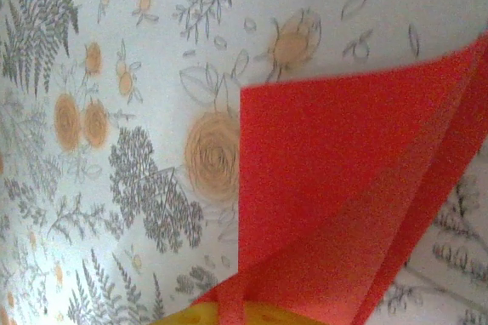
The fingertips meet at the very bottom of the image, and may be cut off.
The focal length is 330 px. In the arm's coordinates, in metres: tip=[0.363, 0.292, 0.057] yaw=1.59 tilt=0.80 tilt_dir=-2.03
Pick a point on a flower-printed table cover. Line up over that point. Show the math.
Flower-printed table cover: at (97, 94)
Spot straight below the gripper: (231, 316)
Gap right in the image ≈ -0.140 m
Gap up in the image ≈ 0.085 m
Image right, in the arm's axes = (cos(yaw), sin(yaw)) = (cos(1.59), sin(1.59)) = (-0.019, 1.000)
Image up, in the arm's axes = (-sin(yaw), cos(yaw)) = (-1.000, -0.019)
Move = gap right × image right + gap up × image up = -0.140 × (-0.019, 1.000) + 0.085 × (-1.000, -0.019) = (-0.082, -0.142) m
Target = tip + move = (0.363, 0.292) + (-0.082, -0.142) = (0.281, 0.150) m
Length of the move = √((-0.082)² + (-0.142)²) = 0.164 m
Lined up before moving (within 0.02 m)? 0.164 ≥ 0.02, so no
